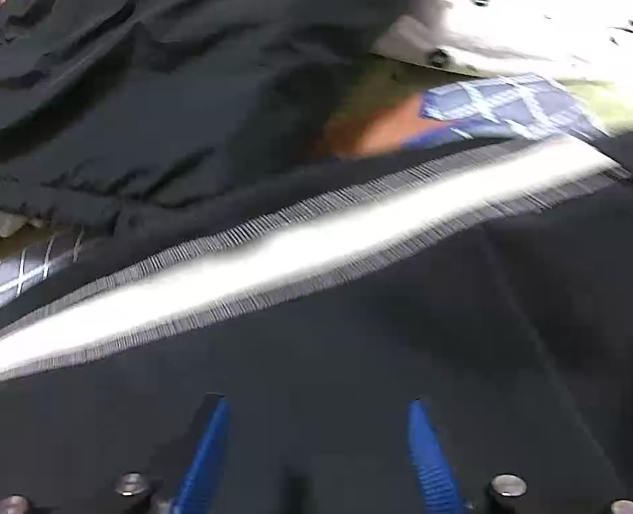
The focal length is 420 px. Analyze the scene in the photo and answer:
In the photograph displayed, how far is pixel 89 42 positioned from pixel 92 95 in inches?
1.83

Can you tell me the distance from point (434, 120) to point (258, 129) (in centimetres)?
15.8

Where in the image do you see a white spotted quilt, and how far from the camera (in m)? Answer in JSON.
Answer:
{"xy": [549, 21], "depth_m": 0.404}

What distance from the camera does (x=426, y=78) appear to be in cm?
41.8

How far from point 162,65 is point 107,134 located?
6.3 centimetres

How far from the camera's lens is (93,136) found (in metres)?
0.266

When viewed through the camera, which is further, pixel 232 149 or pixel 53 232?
pixel 53 232

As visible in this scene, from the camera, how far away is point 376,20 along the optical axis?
0.282 metres

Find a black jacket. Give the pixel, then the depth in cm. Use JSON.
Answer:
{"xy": [177, 62], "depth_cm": 25.5}

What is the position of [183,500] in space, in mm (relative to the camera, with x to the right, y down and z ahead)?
(-26, 46, 67)

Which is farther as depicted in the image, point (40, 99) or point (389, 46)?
point (389, 46)

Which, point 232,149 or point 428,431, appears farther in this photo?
point 232,149

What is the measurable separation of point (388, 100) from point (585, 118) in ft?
0.607

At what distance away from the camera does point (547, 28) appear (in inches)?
15.47

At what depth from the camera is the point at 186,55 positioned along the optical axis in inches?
9.96

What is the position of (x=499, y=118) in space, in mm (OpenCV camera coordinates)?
(147, -116, 303)

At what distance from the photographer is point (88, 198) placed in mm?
266

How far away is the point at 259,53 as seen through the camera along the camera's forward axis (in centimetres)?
25.0

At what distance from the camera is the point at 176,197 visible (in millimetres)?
258
